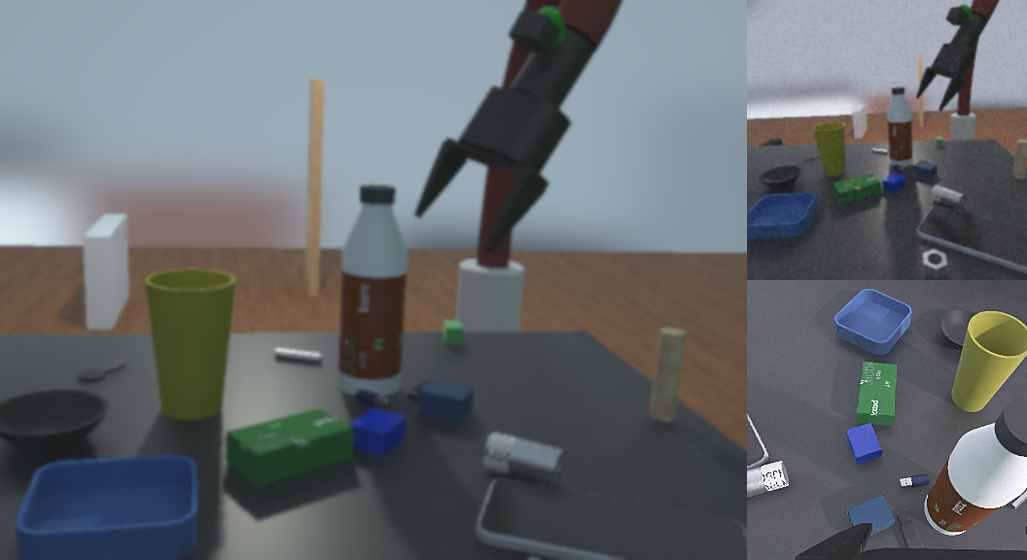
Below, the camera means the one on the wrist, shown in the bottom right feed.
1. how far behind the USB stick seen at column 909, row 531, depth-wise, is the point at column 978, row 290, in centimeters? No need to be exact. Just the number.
24
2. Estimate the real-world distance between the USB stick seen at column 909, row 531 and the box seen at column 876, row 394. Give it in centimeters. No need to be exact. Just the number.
16
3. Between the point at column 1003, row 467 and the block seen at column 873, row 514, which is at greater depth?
block seen at column 873, row 514
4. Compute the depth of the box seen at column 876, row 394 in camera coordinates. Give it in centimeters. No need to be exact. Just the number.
34
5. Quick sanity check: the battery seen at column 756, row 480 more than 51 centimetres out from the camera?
no
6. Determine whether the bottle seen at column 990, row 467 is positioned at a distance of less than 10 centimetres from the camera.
no
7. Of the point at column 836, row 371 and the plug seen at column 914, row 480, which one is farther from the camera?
point at column 836, row 371
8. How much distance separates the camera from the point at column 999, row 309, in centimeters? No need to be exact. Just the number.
48
